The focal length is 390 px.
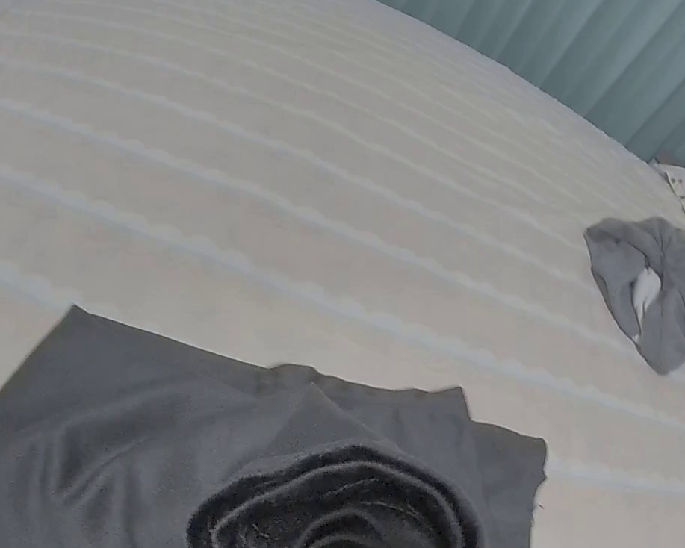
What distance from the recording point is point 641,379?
0.318 metres

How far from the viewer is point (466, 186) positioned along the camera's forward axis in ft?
1.451

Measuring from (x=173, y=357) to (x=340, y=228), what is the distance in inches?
6.67

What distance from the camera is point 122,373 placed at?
19.5 cm

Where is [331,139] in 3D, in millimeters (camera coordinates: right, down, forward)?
(-15, -142, 419)

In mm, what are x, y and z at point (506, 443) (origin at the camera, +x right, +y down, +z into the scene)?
(103, 108, 217)

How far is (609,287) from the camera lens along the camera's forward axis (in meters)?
0.379

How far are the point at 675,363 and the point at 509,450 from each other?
0.287 metres

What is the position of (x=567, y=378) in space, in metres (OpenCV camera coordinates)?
(0.192, 0.085, 0.289)

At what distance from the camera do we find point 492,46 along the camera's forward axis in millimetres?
1280

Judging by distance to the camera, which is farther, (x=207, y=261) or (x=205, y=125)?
(x=205, y=125)

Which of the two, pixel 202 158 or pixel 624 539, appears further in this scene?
pixel 202 158

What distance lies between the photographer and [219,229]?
11.59 inches

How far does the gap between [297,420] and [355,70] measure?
543 mm

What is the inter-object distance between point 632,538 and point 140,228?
439 millimetres

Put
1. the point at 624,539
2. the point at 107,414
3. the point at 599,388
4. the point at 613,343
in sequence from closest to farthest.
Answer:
the point at 107,414 < the point at 624,539 < the point at 599,388 < the point at 613,343

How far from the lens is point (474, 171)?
1.558 feet

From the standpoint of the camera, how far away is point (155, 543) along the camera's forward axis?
0.450 ft

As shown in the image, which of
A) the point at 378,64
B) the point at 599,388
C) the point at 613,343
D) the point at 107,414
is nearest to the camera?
the point at 107,414

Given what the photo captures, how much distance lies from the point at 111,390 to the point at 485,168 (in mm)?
474

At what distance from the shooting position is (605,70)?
1168 millimetres

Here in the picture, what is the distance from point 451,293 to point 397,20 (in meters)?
0.904

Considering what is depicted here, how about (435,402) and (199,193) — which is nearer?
(435,402)
